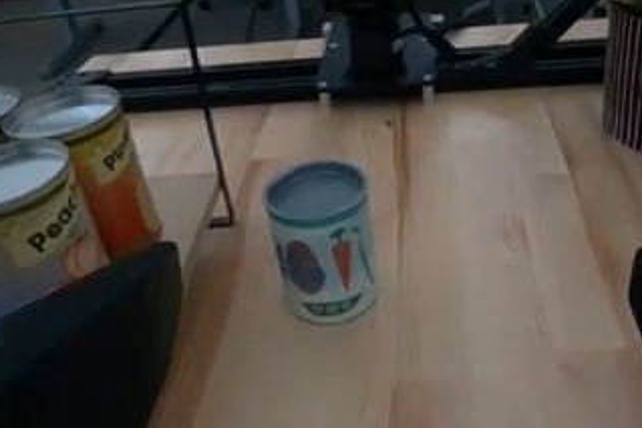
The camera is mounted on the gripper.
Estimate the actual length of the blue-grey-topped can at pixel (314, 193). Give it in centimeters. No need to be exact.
10

